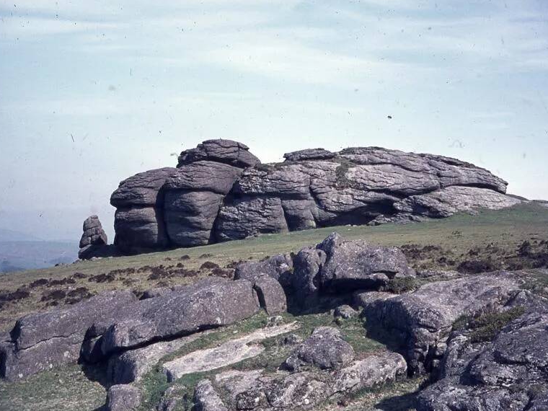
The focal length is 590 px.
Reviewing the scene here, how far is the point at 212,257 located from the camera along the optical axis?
173 ft

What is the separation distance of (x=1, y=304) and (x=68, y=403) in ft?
59.8

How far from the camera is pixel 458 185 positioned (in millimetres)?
77347

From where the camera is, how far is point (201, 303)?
77.0ft

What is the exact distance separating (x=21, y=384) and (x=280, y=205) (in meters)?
52.6

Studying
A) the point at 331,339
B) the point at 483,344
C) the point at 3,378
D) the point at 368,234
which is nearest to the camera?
the point at 483,344

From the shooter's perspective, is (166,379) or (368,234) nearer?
(166,379)

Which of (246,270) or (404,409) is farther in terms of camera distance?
(246,270)

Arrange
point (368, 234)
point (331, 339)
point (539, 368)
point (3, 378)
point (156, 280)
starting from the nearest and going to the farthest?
point (539, 368) < point (331, 339) < point (3, 378) < point (156, 280) < point (368, 234)

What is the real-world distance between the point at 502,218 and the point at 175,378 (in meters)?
57.0

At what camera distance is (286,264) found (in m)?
29.1

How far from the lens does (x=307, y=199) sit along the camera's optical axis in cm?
7459

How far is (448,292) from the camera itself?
2093 centimetres

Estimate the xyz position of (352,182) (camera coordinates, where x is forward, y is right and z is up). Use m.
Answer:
(75.84, 10.13, 2.91)

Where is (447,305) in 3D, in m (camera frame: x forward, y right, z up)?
(19.94, 5.85, -3.37)

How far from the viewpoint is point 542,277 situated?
2272 centimetres

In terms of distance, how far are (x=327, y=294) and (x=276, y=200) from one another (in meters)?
48.5

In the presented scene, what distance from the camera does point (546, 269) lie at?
2460 cm

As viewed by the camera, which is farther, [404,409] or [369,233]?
[369,233]

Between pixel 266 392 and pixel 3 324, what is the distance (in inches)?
782

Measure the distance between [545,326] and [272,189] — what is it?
60415mm

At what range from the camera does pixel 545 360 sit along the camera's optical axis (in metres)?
12.6

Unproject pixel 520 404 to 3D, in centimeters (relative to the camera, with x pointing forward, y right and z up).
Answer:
(1178, 493, -396)
